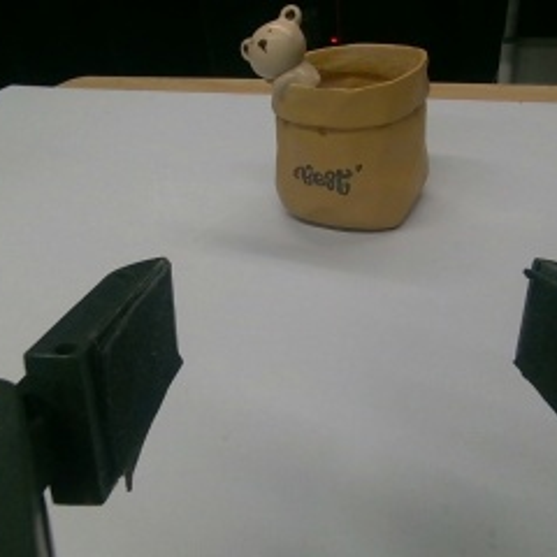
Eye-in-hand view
Q: open gripper how much for the pot near [351, 145] in cm?
A: 7.4
Q: What's the camera depth reading for the pot near [351, 145] in cm?
A: 23.5
